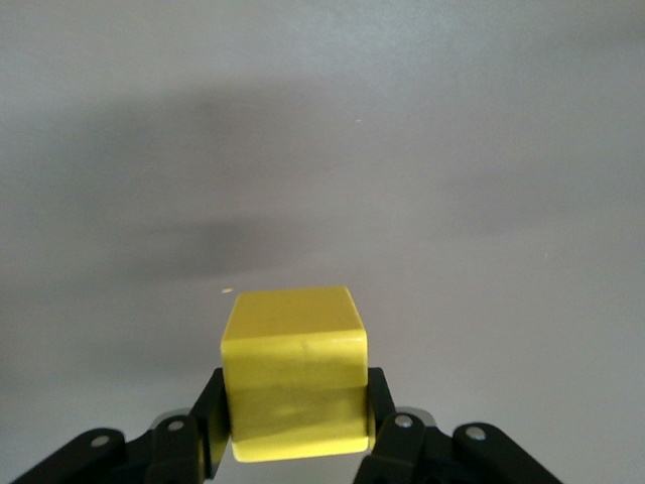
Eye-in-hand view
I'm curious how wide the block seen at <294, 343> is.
The block seen at <294, 343> has a width of 4.8 centimeters.
